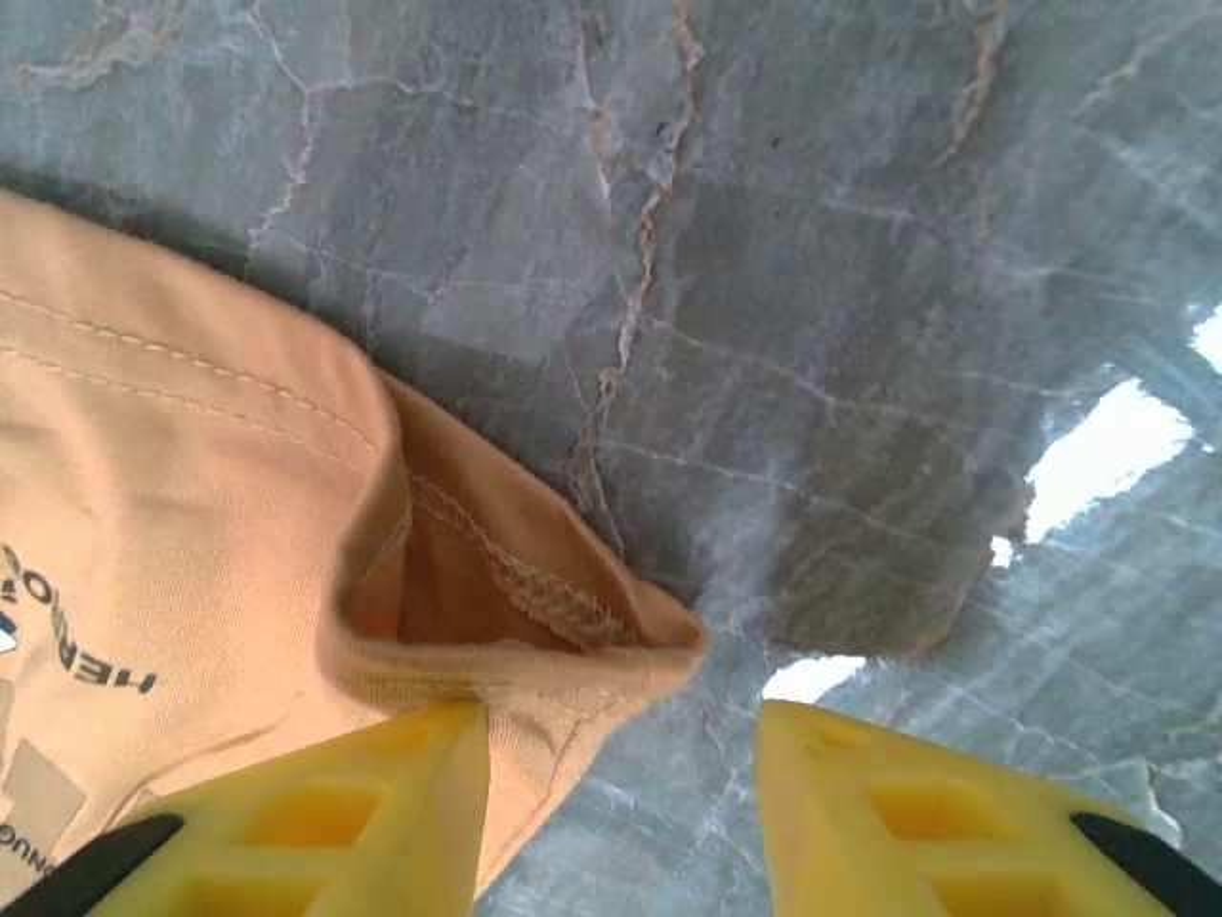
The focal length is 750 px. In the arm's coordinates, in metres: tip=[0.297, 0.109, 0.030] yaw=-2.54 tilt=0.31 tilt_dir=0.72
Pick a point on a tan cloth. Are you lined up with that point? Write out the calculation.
Tan cloth: at (270, 554)
Where the gripper would land: (634, 700)
Offset right in the picture ≈ -0.057 m
Offset up in the picture ≈ 0.010 m
Picture right, in the arm's axes = (cos(yaw), sin(yaw)) = (cos(-2.54), sin(-2.54)) = (-0.824, -0.566)
Picture up, in the arm's axes = (-sin(yaw), cos(yaw)) = (0.566, -0.824)
Move = offset right × picture right + offset up × picture up = -0.057 × (-0.824, -0.566) + 0.010 × (0.566, -0.824) = (0.053, 0.024) m
New position = tip + move = (0.297, 0.109) + (0.053, 0.024) = (0.350, 0.133) m
Distance to move = √(0.053² + 0.024²) = 0.058 m
Lined up (within 0.02 m)? 0.058 ≥ 0.02, so no
